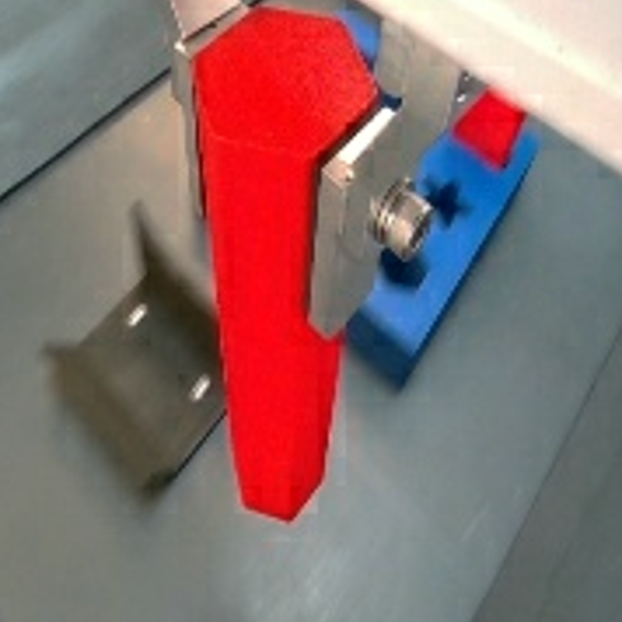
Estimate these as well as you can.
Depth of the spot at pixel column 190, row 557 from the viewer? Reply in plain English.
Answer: It's 37.5 cm away.
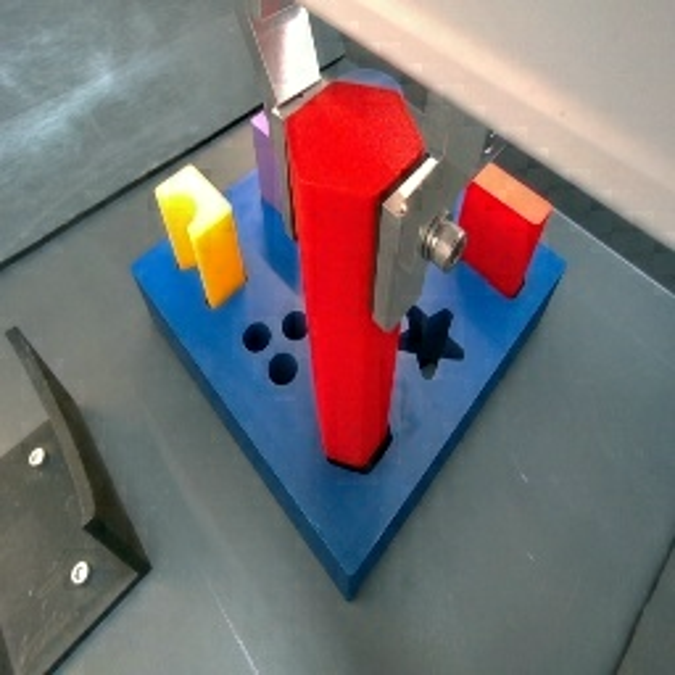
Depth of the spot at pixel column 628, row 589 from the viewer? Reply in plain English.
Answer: It's 24.5 cm away.
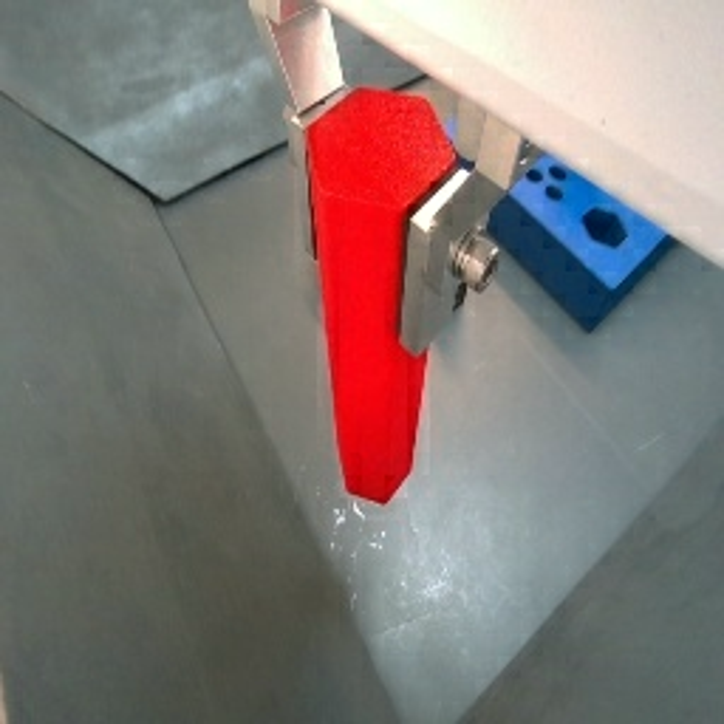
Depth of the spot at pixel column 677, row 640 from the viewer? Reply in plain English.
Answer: It's 26.1 cm away.
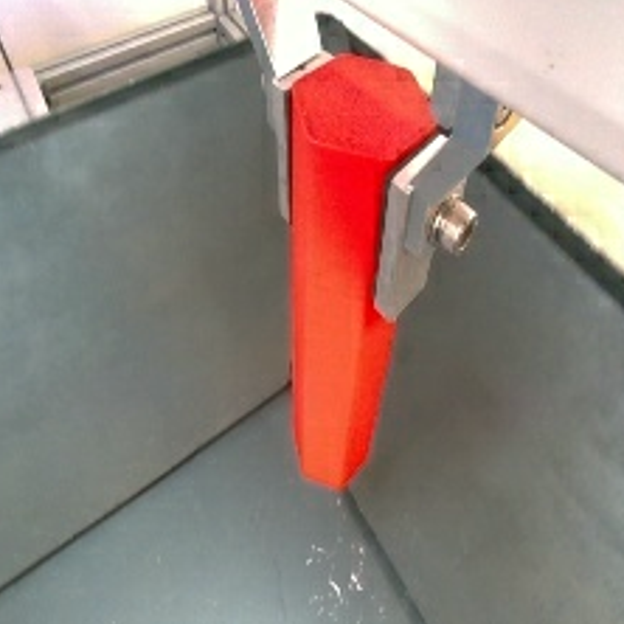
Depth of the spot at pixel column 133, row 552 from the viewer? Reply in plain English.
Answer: It's 33.3 cm away.
